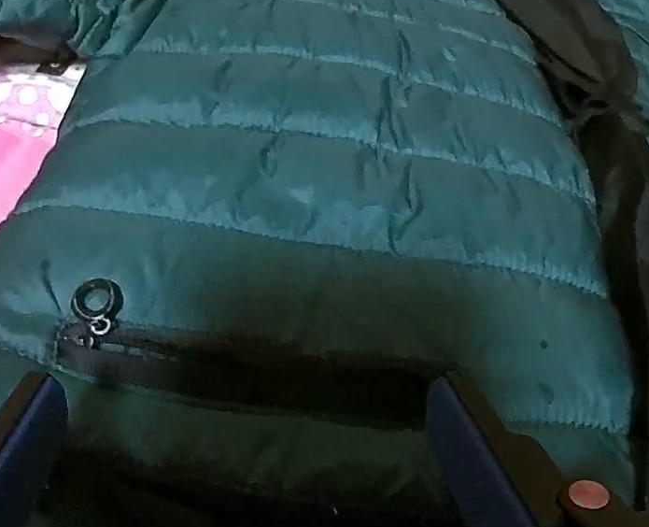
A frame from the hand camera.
Distance, the surface at x=28, y=411 to the surface at x=116, y=514?
1: 41 mm
2: 26 mm
1
Find the real distance, not the image one, between the surface at x=202, y=132 and the surface at x=450, y=477.
1: 276 mm
2: 141 mm
2
i need the depth for the surface at x=28, y=411
1: 91 mm
2: 171 mm
1
Range to the surface at x=324, y=302?
1: 160 mm
2: 472 mm
3: 275 mm
4: 811 mm
1
Tell me how far into the scene the surface at x=11, y=340 sits, measured from the camera.
1: 138 mm
2: 246 mm
1
Can you estimate how far the surface at x=368, y=234 is from the surface at x=11, y=340?
1: 51 mm
2: 108 mm
3: 24 mm
4: 228 mm
2
